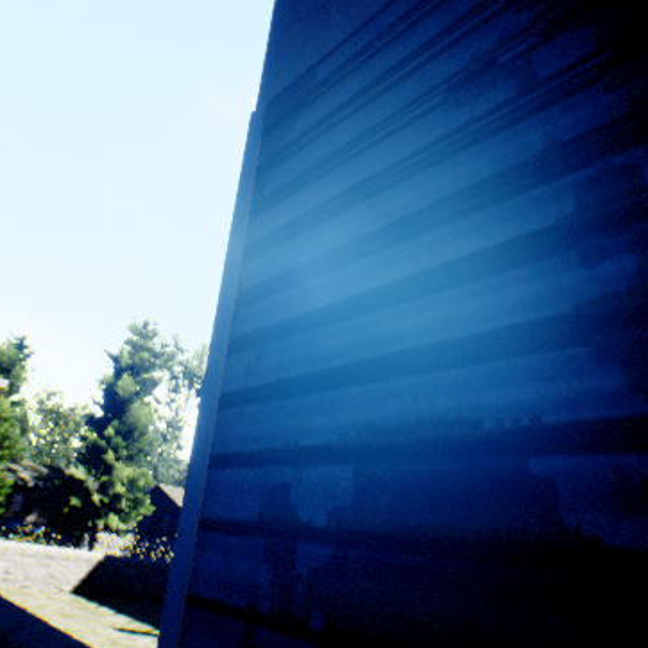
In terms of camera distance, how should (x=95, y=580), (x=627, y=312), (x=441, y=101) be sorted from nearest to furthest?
(x=627, y=312), (x=441, y=101), (x=95, y=580)

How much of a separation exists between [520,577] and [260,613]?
2.89 feet

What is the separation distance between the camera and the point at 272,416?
2.08m

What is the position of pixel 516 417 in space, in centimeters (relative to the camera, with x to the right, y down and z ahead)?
(43, 20, 139)

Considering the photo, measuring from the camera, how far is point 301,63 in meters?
2.81

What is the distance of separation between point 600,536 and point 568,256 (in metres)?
0.59

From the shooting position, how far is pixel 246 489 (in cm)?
208

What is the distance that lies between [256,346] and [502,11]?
4.81ft

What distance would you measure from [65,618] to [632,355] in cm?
1057

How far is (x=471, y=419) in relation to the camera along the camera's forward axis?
4.83 feet

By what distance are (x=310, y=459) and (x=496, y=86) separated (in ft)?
4.20

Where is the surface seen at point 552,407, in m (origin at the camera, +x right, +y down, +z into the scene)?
(0.49, 0.17, 1.33)

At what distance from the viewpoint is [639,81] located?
138 cm

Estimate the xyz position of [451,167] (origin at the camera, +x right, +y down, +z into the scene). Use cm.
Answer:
(39, -49, 177)

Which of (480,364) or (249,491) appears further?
(249,491)

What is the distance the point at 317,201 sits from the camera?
2.29 metres

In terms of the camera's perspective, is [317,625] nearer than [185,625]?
Yes

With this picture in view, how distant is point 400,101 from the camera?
6.80 feet

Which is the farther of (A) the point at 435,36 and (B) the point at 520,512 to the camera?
(A) the point at 435,36

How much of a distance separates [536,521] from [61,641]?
2640mm

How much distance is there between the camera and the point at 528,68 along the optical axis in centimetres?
165

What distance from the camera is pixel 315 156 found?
241 cm

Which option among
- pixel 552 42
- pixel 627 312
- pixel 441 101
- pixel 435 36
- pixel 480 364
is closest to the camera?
pixel 627 312
